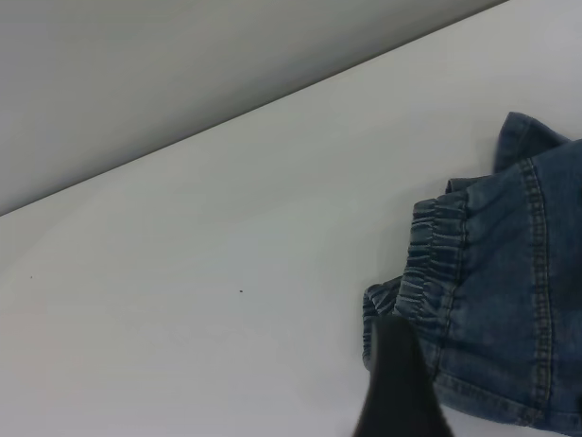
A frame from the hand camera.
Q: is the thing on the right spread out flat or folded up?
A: folded up, a bit bunched
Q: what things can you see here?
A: blue denim clothing, a white surface, a dark gripper finger
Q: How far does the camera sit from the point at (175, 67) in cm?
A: Around 51.6 cm.
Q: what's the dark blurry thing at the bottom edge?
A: looks like a gripper finger
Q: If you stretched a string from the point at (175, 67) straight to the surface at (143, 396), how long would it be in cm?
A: Around 28.6 cm.
